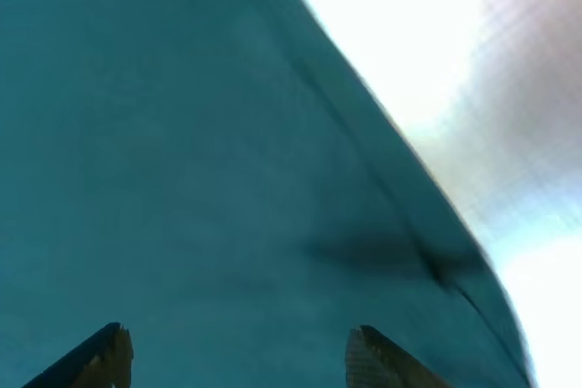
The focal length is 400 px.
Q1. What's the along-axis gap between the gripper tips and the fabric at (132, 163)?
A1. around 13.3 cm

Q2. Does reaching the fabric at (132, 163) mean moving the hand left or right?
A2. left

